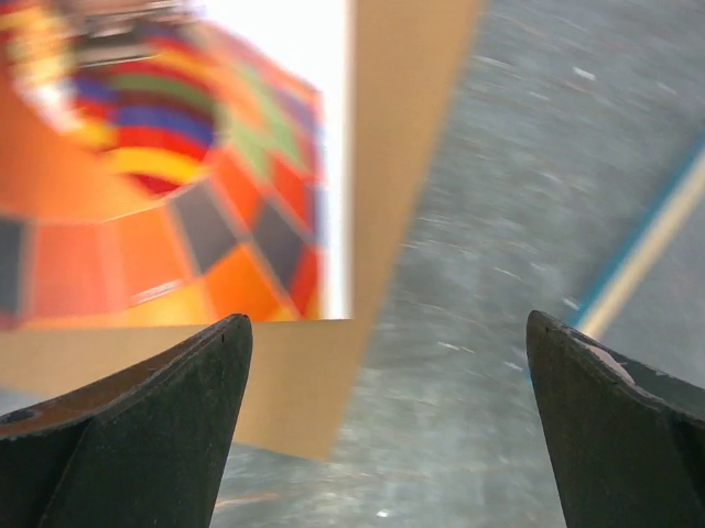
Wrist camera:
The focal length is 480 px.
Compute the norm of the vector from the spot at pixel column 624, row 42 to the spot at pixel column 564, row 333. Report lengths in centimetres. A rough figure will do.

It's about 42 cm.

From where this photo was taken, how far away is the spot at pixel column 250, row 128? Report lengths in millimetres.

It's 323 mm away.

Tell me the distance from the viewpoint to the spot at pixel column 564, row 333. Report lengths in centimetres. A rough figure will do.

11 cm, roughly.

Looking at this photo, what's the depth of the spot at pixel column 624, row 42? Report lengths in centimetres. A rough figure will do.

The spot at pixel column 624, row 42 sits about 41 cm away.

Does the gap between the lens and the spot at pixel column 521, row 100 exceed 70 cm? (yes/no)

no

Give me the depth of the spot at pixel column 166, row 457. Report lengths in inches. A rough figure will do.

Roughly 4 in from the viewpoint.

